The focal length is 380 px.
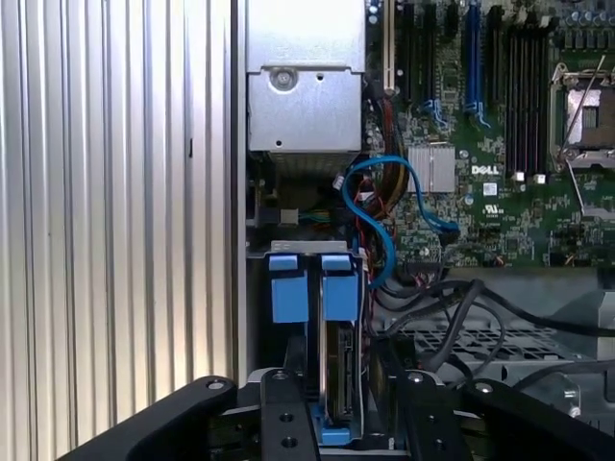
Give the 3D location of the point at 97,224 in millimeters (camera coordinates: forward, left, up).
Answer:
(364, 201, 11)

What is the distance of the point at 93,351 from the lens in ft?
1.204

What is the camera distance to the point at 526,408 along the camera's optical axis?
0.087 m

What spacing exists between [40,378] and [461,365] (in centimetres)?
38.6

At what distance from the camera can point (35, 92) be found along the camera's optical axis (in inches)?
14.20

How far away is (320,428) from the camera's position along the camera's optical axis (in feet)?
0.741

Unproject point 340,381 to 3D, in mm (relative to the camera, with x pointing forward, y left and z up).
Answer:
(231, -21, -89)

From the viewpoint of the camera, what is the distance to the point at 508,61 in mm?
355

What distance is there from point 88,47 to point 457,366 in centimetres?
43.4

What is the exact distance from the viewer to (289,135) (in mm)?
210

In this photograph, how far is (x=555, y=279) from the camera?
379mm

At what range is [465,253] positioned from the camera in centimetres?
36.3

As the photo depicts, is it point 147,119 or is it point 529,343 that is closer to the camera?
point 529,343

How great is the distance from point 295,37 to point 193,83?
0.645 ft

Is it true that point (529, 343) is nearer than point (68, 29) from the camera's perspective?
Yes

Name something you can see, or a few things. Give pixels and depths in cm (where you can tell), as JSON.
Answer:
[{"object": "bright blue carrier", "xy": [338, 289], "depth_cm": 22.3}, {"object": "disk", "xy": [338, 369], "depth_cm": 23.0}, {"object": "table", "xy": [116, 192], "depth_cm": 36.4}, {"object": "light blue cable", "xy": [387, 249]}, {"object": "motherboard", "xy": [480, 192], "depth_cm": 36.1}]

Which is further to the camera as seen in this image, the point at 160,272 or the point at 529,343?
the point at 160,272

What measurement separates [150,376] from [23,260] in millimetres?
166
